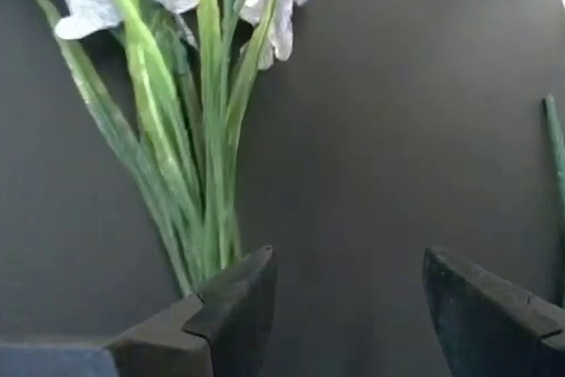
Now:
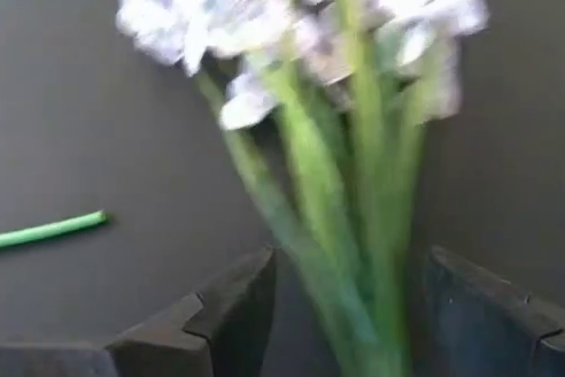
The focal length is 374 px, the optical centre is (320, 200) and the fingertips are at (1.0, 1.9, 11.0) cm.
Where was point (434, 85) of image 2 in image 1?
[272, 30]
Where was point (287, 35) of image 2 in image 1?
out of view
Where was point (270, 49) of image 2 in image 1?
out of view
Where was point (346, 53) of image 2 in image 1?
out of view
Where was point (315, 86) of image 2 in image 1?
[159, 13]
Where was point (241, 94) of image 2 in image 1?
[77, 2]
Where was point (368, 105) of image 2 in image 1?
[211, 41]
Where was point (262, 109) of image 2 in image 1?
[100, 23]
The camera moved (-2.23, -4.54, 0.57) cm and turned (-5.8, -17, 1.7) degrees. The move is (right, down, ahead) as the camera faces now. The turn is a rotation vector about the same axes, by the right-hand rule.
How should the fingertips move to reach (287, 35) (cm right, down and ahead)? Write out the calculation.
Same point in image 1: out of view, so can't triangulate
Estimated depth ≈ 12.3 cm
Right of the camera = (x − centre x) × depth ÷ focal length = (287 − 320) × 12.3 ÷ 374 = -1.1 cm
Down from the camera = (y − centre y) × depth ÷ focal length = (35 − 200) × 12.3 ÷ 374 = -5.4 cm
Offset = (right, down, depth) − fingertips = (-1.1, -5.4, 12.3) − (1.0, 1.9, 11.0) = (-2.1, -7.3, 1.3) cm
Would the fingertips close on that exact spot? no
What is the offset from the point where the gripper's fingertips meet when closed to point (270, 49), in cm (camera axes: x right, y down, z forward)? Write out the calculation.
Same point in image 1: out of view, so can't triangulate
Estimated depth ≈ 12.2 cm
Right of the camera = (x − centre x) × depth ÷ focal length = (270 − 320) × 12.2 ÷ 374 = -1.6 cm
Down from the camera = (y − centre y) × depth ÷ focal length = (49 − 200) × 12.2 ÷ 374 = -4.9 cm
Offset = (right, down, depth) − fingertips = (-1.6, -4.9, 12.2) − (1.0, 1.9, 11.0) = (-2.6, -6.8, 1.2) cm
Would the fingertips close on that exact spot? no
